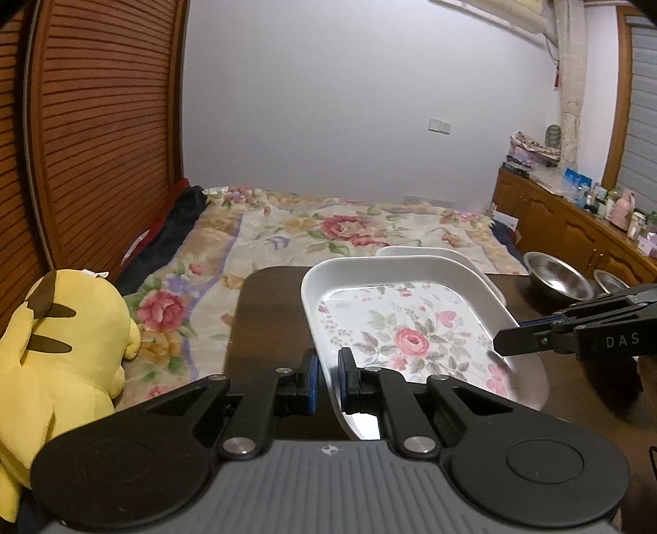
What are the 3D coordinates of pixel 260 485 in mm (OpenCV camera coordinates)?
(-13, 38, 47)

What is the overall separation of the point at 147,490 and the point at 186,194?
3.844 ft

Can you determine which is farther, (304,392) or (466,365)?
(466,365)

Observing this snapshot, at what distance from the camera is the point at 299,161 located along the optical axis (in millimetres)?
1975

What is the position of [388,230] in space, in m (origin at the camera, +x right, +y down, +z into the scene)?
(0.231, -0.218, 1.206)

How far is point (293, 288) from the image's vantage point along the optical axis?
13.71 inches

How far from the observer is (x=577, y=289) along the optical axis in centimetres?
37.5

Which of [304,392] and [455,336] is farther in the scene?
[455,336]

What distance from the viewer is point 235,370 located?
0.797 ft

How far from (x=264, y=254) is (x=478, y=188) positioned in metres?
1.969

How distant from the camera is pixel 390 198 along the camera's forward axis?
2180 mm

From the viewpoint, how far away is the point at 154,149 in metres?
0.842

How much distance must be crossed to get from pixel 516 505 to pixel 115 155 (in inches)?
36.38

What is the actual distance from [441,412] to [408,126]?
86.26 inches

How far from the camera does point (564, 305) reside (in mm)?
355

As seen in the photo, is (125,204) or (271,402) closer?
(271,402)

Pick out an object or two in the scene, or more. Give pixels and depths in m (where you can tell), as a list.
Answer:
- yellow plush toy (62, 349)
- floral bed (329, 230): 1.132 m
- dark table (267, 312): 0.309 m
- cluttered sideboard (575, 222): 1.304 m

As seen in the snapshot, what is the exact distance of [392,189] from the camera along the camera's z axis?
214.5cm
